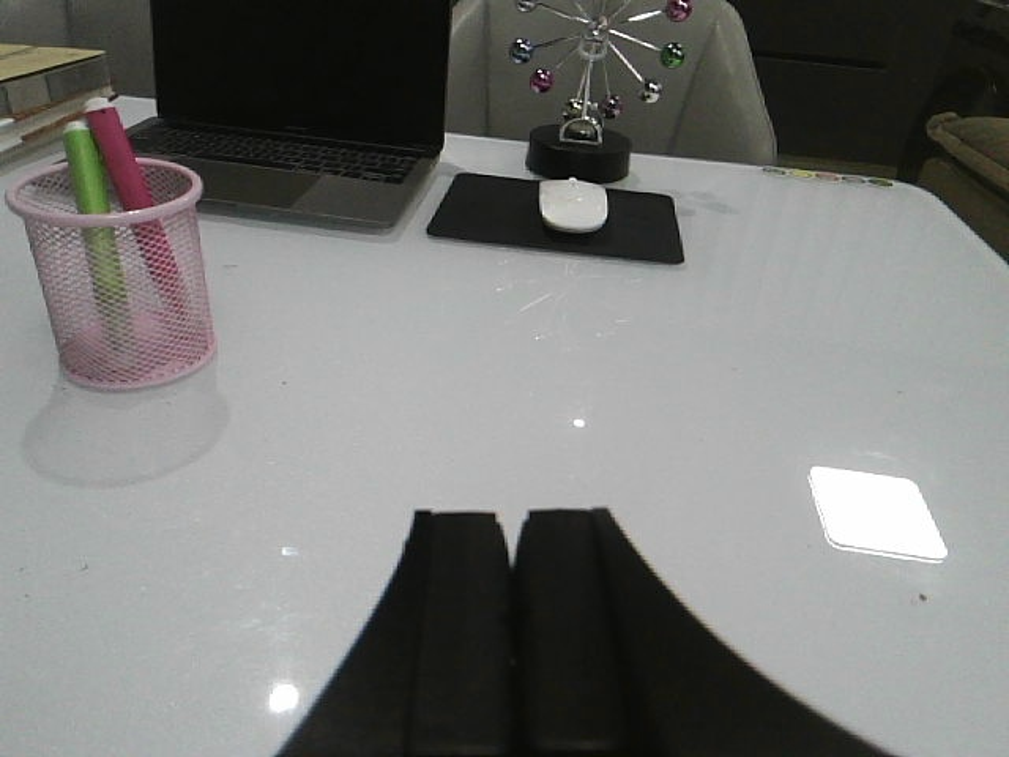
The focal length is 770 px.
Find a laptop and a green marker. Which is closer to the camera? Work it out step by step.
Laptop: pixel (303, 106), depth ≈ 78.6 cm
Green marker: pixel (79, 142), depth ≈ 40.7 cm
Comparison: 40.7 < 78.6
Closer: green marker
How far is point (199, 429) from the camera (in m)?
0.391
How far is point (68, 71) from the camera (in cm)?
73.7
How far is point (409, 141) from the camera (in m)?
0.786
